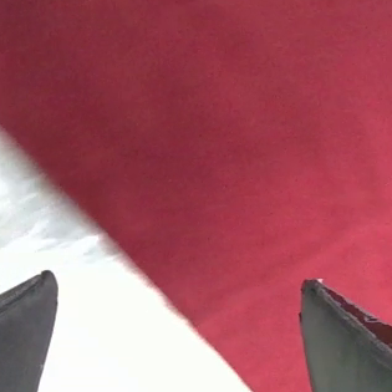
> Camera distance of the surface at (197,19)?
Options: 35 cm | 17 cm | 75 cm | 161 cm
17 cm
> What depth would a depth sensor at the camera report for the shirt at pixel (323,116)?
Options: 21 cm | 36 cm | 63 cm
21 cm
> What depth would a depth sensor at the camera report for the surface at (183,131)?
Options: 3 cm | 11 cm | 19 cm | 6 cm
19 cm
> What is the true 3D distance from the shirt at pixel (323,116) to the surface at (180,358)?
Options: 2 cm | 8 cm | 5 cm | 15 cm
15 cm
